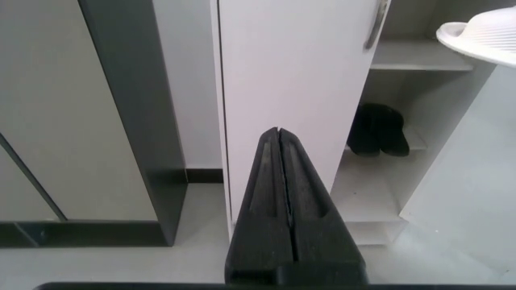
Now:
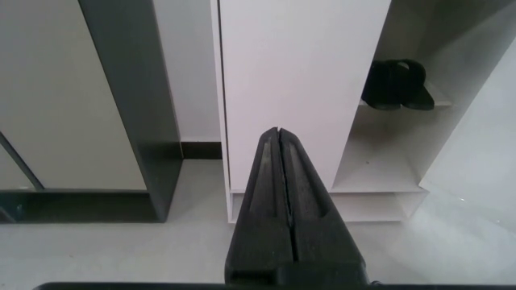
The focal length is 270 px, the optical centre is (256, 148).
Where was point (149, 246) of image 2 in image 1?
[159, 268]
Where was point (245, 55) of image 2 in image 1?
[245, 121]
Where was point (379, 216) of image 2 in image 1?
[365, 240]
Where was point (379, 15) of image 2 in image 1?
[356, 93]
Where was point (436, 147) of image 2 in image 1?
[413, 184]
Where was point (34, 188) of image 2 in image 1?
[58, 220]
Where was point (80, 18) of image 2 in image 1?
[109, 96]
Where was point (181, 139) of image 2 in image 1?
[186, 166]
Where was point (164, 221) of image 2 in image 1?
[172, 244]
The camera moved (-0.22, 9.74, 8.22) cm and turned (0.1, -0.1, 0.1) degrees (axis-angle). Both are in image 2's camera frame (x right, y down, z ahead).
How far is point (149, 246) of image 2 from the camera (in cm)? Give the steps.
In image 1: (159, 268)
Lens distortion: small
Without the rotation = (159, 268) rotated by (-0.1, 0.1, -0.1) degrees = (160, 269)
Shift in y = 269 − 246 = 23 px
Pixels from centre = 269 − 148 = 121 px
Depth = (focal length × move down − pixels from centre × move ahead) / shift = (270 × 9.74 − 121 × 8.22) / 23 = (2629.8 − 994.62) / 23 = 1635.18 / 23 = 71.1 cm
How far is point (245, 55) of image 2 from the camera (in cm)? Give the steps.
In image 1: (245, 121)
Lens distortion: small
Without the rotation = (245, 121) rotated by (-0.1, 0.1, -0.1) degrees = (245, 121)
Shift in y = 121 − 55 = 66 px
Pixels from centre = 121 − 148 = -27 px
Depth = (focal length × move down − pixels from centre × move ahead) / shift = (270 × 9.74 − (-27) × 8.22) / 66 = (2629.8 − (-221.94)) / 66 = 2851.74 / 66 = 43.2 cm
